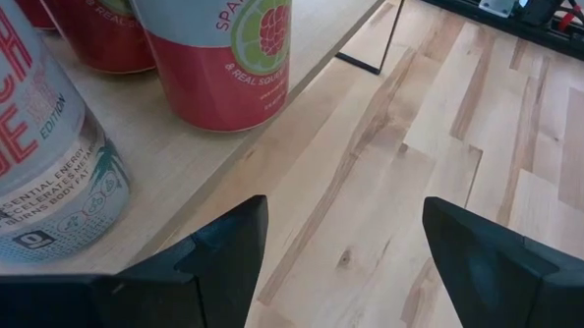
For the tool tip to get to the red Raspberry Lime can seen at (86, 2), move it 11.6 centimetres to the left, 7.2 centimetres up and 6.2 centimetres forward.
